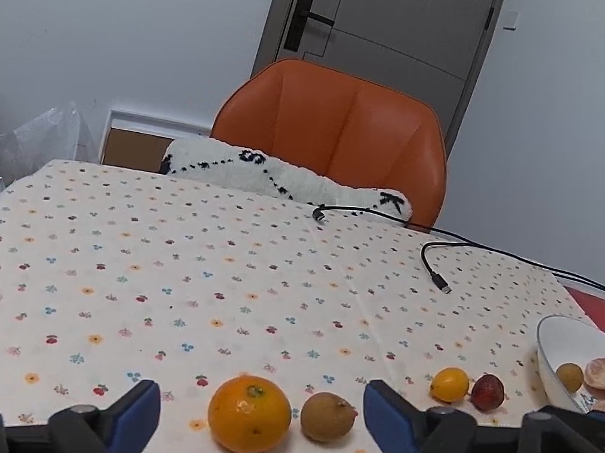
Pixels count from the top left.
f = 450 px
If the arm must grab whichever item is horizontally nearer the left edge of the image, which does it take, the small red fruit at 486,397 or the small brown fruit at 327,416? the small brown fruit
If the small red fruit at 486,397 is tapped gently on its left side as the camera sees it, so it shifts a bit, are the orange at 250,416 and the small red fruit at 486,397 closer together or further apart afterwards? further apart
